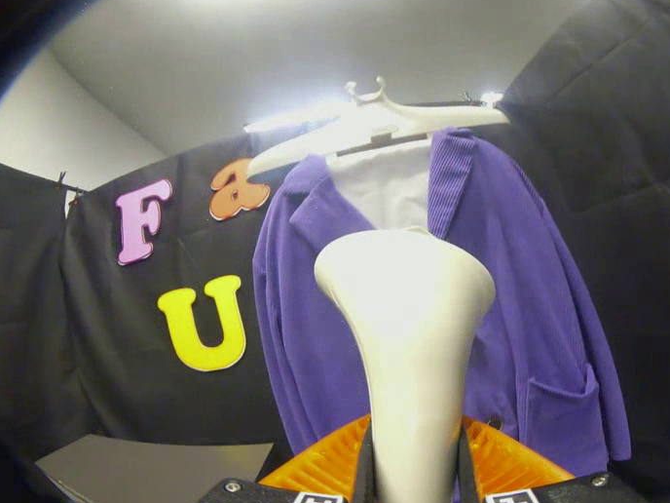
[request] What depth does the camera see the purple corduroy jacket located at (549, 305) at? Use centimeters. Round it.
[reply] About 28 cm.
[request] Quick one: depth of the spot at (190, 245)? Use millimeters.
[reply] About 1015 mm.
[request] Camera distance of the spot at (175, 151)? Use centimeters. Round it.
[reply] About 287 cm.
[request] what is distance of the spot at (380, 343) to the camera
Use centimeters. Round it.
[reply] About 12 cm.
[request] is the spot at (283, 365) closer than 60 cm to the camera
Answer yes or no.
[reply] Yes.
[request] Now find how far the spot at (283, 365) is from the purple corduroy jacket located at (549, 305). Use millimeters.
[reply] About 305 mm.
